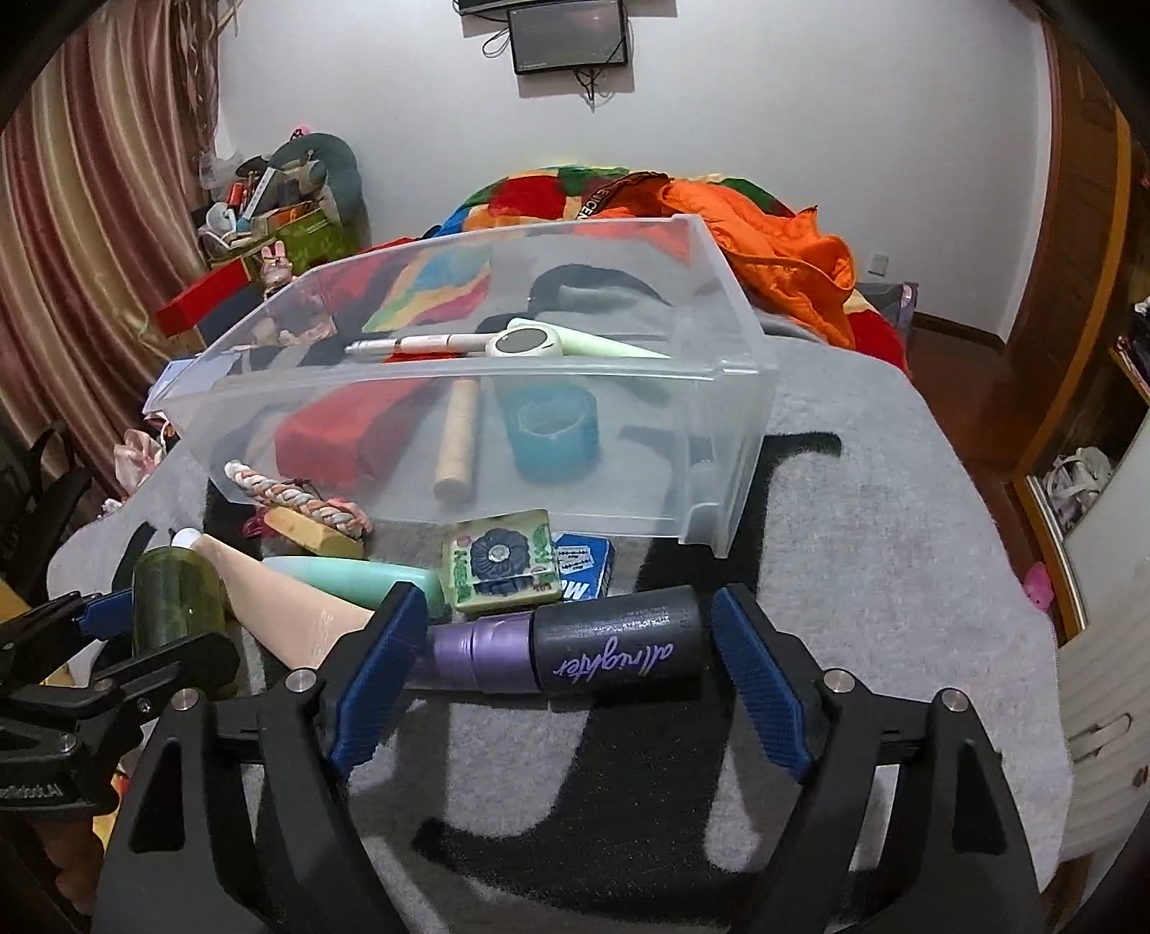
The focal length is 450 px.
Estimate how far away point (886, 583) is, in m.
0.13
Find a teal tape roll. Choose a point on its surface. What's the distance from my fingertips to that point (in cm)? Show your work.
Where the fingertips would meet: pixel (569, 599), depth ≈ 12.9 cm
Teal tape roll: pixel (553, 419), depth ≈ 11.9 cm
Forward = object depth − fingertip depth = 11.9 − 12.9 = -1.0 cm
Right of the fingertips ≈ -0.5 cm
Down from the fingertips ≈ -5.2 cm
Straight-line distance = √(forward² + right² + down²) = √((-1.0)² + (-0.5)² + (-5.2)²) = 5.3 cm
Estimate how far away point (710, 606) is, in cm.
13.5
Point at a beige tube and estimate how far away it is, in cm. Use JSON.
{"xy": [297, 621], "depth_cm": 11.4}
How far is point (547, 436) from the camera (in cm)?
12.4
